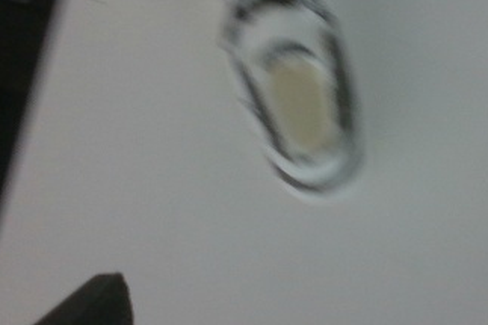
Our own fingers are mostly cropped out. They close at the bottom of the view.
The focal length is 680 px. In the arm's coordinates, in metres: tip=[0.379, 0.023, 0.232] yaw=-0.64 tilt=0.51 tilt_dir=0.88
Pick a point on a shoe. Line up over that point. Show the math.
Shoe: pixel (289, 47)
Where the gripper would land: (328, 266)
Offset right in the picture: about -0.015 m
Offset up in the picture: about 0.094 m
Picture right, in the arm's axes = (cos(yaw), sin(yaw)) = (cos(-0.64), sin(-0.64)) = (0.802, -0.597)
Picture up, in the arm's axes = (-sin(yaw), cos(yaw)) = (0.597, 0.802)
Move = offset right * picture right + offset up * picture up = -0.015 * (0.802, -0.597) + 0.094 * (0.597, 0.802) = (0.044, 0.084) m
Target = tip + move = (0.379, 0.023) + (0.044, 0.084) = (0.423, 0.107) m
Distance to move = sqrt(0.044^2 + 0.084^2) = 0.095 m
Already lined up (within 0.02 m)? 0.095 >= 0.02, so no
